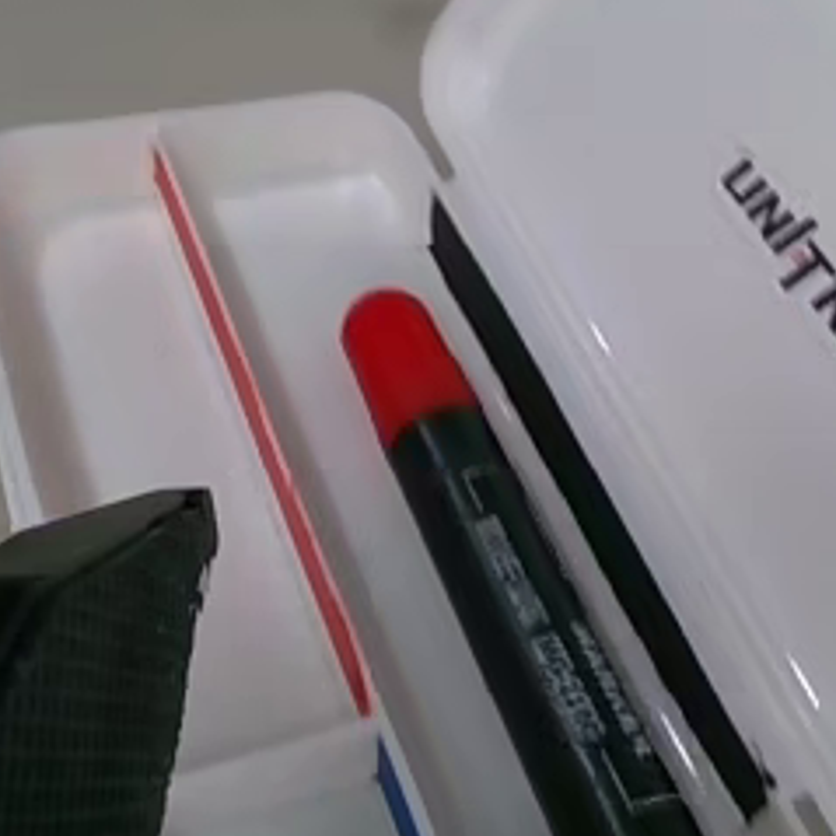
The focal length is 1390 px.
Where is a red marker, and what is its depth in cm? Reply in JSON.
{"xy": [533, 627], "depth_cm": 19.9}
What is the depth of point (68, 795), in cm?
7.5
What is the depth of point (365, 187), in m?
0.283
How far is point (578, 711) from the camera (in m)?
0.192
